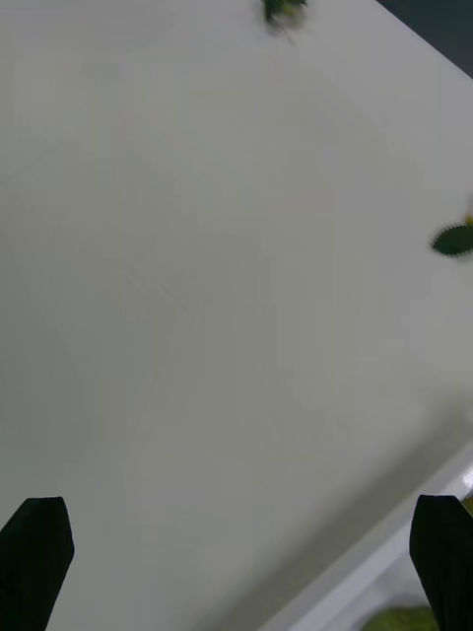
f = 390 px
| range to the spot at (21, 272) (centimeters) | 36.0 |
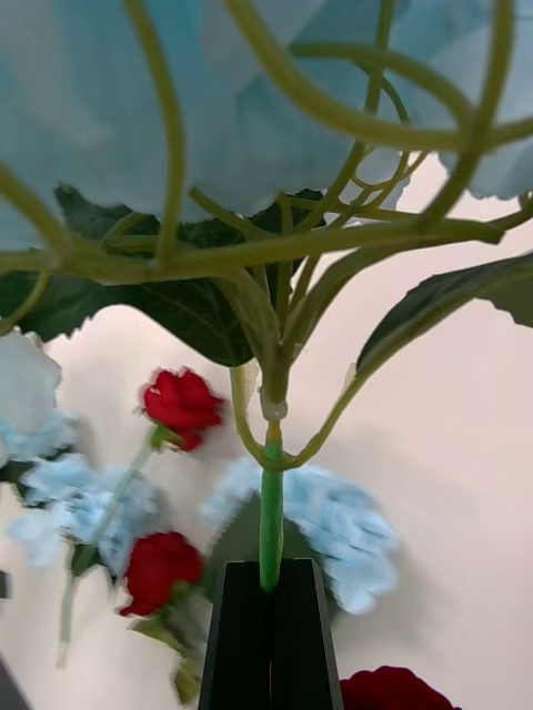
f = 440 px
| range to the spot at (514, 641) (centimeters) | 27.1 |
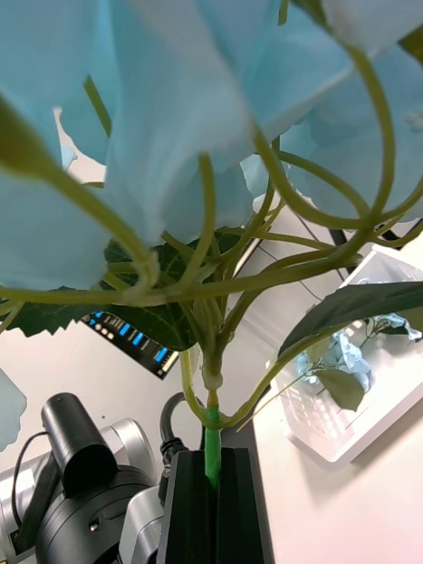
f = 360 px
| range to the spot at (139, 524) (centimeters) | 13.8 |
